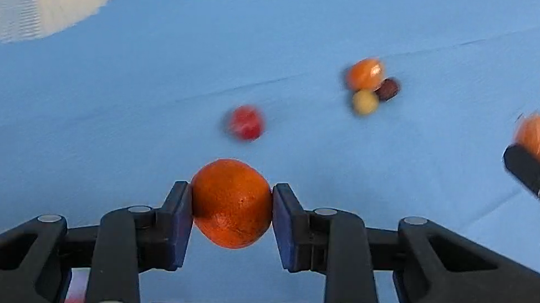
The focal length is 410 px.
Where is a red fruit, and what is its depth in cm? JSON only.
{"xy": [244, 123], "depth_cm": 36.6}
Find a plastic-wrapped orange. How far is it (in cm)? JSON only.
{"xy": [229, 196], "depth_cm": 13.9}
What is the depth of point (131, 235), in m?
0.088
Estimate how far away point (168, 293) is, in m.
0.293
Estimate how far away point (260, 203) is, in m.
0.140
